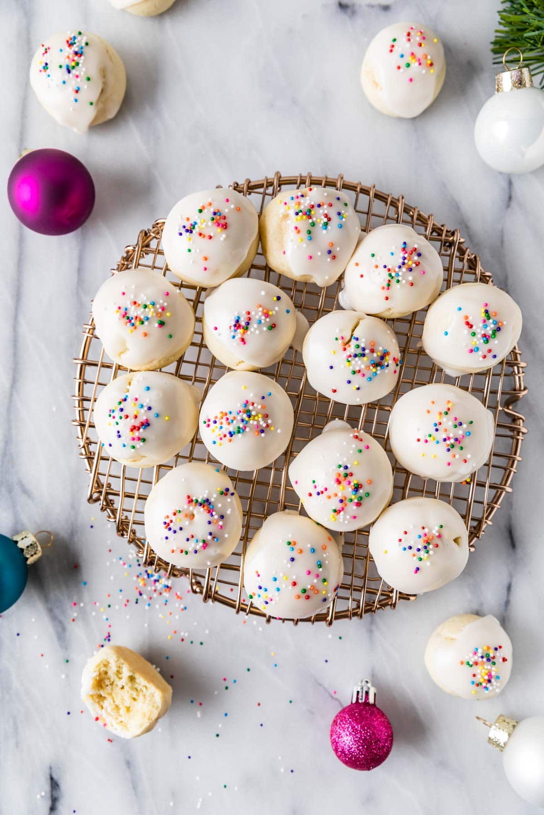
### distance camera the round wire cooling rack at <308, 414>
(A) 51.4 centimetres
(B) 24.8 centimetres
(A) 51.4 centimetres

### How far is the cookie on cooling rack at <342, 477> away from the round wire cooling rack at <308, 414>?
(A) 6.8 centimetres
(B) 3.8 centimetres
(A) 6.8 centimetres

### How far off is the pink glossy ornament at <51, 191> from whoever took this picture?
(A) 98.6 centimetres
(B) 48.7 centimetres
(B) 48.7 centimetres

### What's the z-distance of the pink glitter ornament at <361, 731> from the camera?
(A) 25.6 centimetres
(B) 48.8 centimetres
(B) 48.8 centimetres

